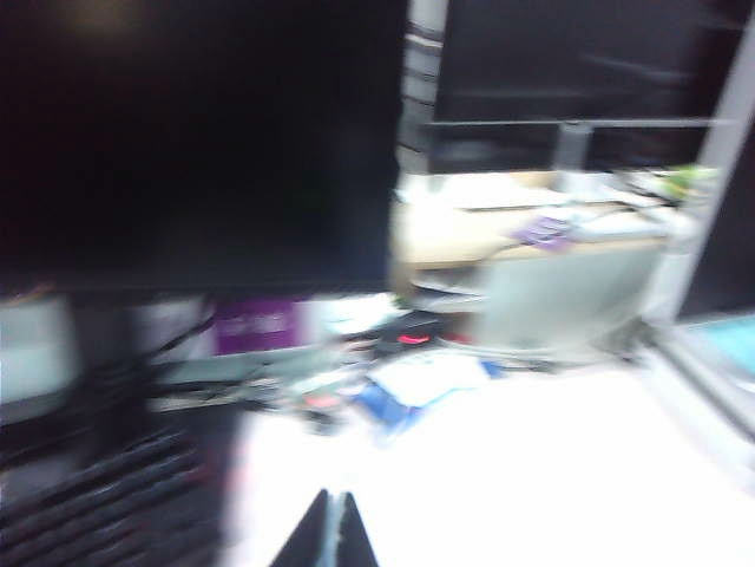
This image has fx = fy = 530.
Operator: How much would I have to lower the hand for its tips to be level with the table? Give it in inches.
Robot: 15.8 in
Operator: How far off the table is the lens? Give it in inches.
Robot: 19.1 in
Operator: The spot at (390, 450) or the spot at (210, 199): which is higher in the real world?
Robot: the spot at (210, 199)
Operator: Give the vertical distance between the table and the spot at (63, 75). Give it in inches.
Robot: 16.3 in
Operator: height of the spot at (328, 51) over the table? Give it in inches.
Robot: 17.0 in
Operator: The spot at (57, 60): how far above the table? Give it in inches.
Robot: 16.6 in
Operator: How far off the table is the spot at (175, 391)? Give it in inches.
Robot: 2.0 in
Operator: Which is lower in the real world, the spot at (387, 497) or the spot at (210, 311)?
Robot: the spot at (387, 497)
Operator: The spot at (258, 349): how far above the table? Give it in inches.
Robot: 3.2 in
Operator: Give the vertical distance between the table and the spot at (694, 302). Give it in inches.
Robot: 8.1 in
